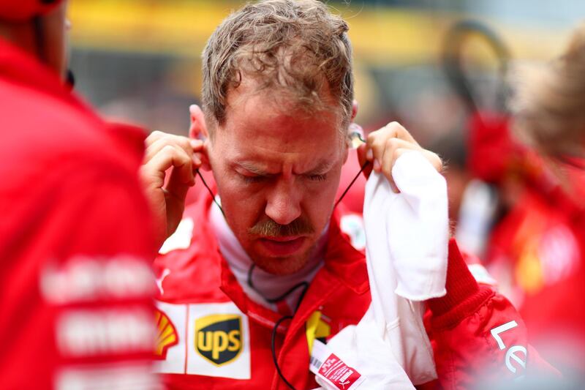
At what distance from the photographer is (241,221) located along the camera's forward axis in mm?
4387

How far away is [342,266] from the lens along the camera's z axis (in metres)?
4.61

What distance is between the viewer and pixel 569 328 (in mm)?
5086

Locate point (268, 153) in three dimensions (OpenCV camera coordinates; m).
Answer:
(-0.06, -0.10, 4.12)

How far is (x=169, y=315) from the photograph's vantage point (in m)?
4.48

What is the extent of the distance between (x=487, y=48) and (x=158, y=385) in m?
10.9

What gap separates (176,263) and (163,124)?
45.0ft

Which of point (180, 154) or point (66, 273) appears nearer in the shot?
point (66, 273)

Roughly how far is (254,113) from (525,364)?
0.95 meters

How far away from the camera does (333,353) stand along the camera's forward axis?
13.9 feet

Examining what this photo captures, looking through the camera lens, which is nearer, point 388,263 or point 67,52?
point 67,52

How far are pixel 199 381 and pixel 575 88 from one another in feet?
6.87

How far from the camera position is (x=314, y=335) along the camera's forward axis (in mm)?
4437

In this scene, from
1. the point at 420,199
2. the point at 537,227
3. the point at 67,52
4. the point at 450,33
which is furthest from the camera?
the point at 450,33

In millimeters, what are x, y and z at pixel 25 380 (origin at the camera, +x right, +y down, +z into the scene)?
(-327, 227, 2006)

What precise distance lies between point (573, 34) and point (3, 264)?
175 inches

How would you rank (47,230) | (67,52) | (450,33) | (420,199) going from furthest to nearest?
(450,33)
(420,199)
(67,52)
(47,230)

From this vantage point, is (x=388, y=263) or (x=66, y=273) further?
(x=388, y=263)

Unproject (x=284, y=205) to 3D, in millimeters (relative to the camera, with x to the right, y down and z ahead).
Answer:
(-19, 26, 4141)

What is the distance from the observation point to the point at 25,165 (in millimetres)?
2086

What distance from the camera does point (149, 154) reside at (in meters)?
4.41

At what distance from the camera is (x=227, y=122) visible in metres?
4.29

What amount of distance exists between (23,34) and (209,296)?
2.03 m
